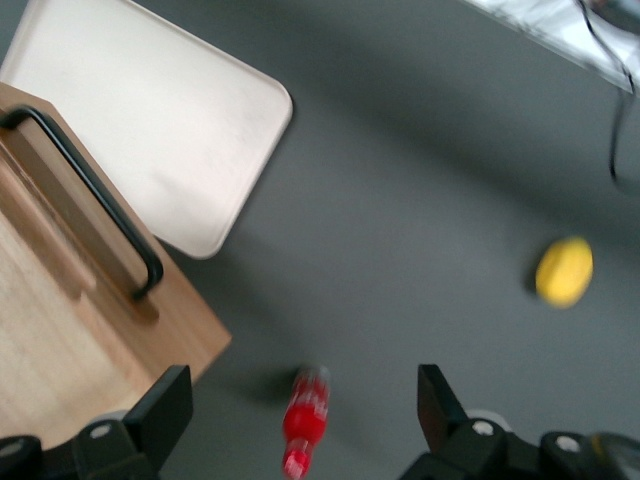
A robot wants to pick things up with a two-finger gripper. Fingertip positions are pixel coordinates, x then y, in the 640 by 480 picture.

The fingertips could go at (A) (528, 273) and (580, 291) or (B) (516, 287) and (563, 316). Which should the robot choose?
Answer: A

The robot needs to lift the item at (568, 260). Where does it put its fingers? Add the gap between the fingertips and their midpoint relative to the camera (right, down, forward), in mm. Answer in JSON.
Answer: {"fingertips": [[530, 259], [588, 287]], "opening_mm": 89, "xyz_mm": [320, 45, 521]}

